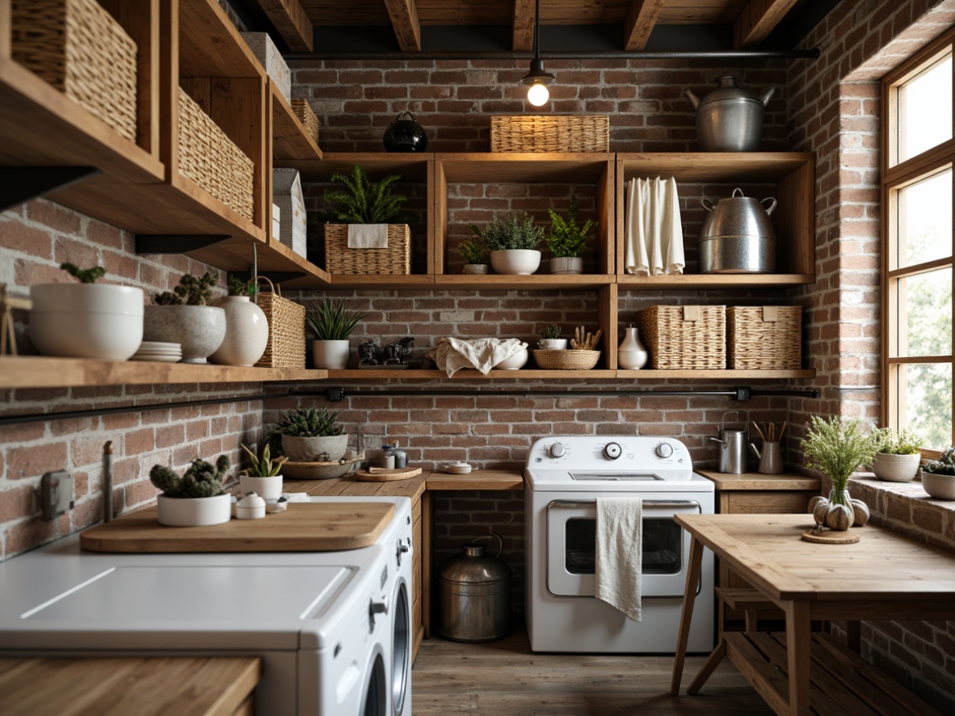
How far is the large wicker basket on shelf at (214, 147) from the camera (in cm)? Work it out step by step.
Endpoints: (180, 88), (251, 221)
Actual span ≈ 40.6 cm
Span in pixels = √((251 − 180)² + (221 − 88)²) = 151 px
Focal length ≈ 690 px
Depth = focal length × actual span ÷ span in pixels = 690 × 40.6 ÷ 151 = 185.5 cm
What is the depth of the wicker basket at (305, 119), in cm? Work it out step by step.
Endpoints: (292, 99), (319, 140)
Actual span ≈ 22.1 cm
Span in pixels = √((319 − 292)² + (140 − 99)²) = 49 px
Depth = focal length × actual span ÷ span in pixels = 690 × 22.1 ÷ 49 = 311.2 cm
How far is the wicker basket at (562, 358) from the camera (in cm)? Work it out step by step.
Endpoints: (533, 356), (600, 356)
Actual span ≈ 32.5 cm
Span in pixels = 600 − 533 = 67 px
Depth = focal length × actual span ÷ span in pixels = 690 × 32.5 ÷ 67 = 334.7 cm
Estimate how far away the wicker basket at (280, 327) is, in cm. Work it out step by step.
Endpoints: (266, 277), (263, 366)
Actual span ≈ 35.7 cm
Span in pixels = √((266 − 263)² + (366 − 277)²) = 89 px
Depth = focal length × actual span ÷ span in pixels = 690 × 35.7 ÷ 89 = 276.8 cm
